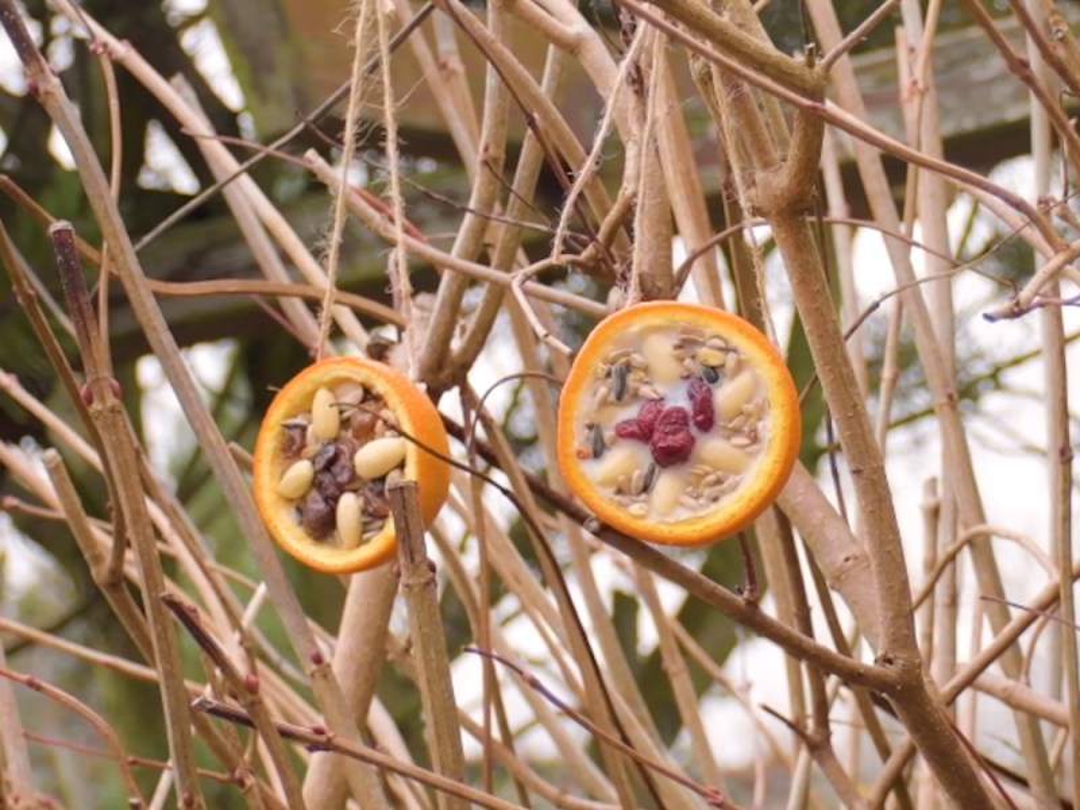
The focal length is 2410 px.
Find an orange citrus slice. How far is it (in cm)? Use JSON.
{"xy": [677, 423], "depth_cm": 72.0}
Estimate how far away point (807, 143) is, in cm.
64.1
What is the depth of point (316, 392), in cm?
77.5
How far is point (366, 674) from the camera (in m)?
0.907
